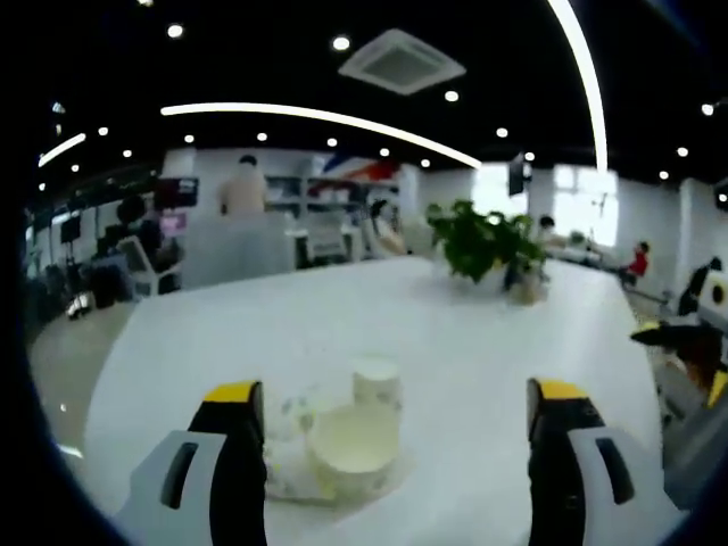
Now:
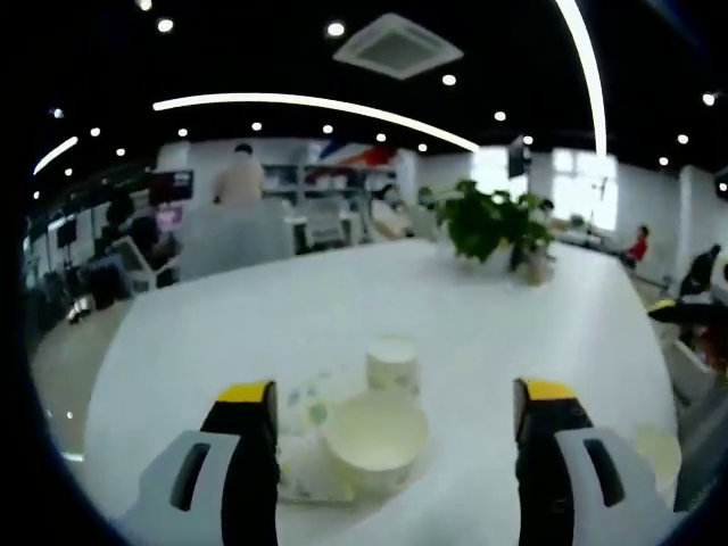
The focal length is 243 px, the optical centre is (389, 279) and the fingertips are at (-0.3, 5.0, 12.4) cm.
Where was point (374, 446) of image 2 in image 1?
[354, 452]
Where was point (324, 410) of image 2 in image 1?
[312, 418]
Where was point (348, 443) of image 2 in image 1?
[332, 448]
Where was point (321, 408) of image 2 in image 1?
[309, 417]
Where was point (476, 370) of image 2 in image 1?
[461, 388]
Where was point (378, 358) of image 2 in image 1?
[363, 376]
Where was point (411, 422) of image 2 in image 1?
[387, 433]
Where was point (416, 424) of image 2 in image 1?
[391, 435]
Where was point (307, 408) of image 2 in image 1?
[297, 418]
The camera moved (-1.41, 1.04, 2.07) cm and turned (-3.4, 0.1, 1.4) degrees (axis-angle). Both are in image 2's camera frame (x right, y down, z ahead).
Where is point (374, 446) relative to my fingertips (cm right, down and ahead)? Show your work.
In image 1: (354, 452)
Lens distortion: too large to triangulate
Estimated depth ≈ 13.0 cm
Right of the camera ≈ -0.9 cm
Down from the camera ≈ 10.8 cm
From the fingertips = (right, down, depth) - fingertips = (-0.9, 10.8, 13.0) - (-0.3, 5.0, 12.4) = (-0.6, 5.8, 0.6) cm
Between the fingers? no
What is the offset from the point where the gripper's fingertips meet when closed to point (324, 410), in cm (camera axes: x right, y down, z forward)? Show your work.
In image 1: (312, 418)
Lens distortion: too large to triangulate
Estimated depth ≈ 18.5 cm
Right of the camera ≈ -5.7 cm
Down from the camera ≈ 11.4 cm
From the fingertips = (right, down, depth) - fingertips = (-5.7, 11.4, 18.5) - (-0.3, 5.0, 12.4) = (-5.4, 6.4, 6.1) cm
Between the fingers? no
